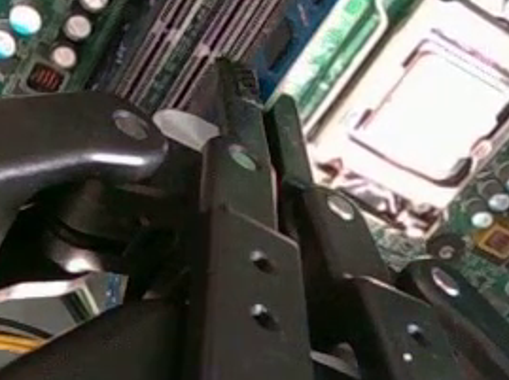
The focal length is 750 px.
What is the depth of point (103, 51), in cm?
19.0
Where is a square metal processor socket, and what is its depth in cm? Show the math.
Pixel: (453, 82)
Endpoints: (368, 189), (506, 21)
Apparent span = sqrt((506 - 368)^2 + (189 - 21)^2) = 217 px
Physical span ≈ 5.8 cm
Depth = focal length * physical span / apparent span = 750 * 5.8 / 217 = 20.0 cm
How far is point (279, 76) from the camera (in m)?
0.166
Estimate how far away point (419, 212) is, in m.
0.220
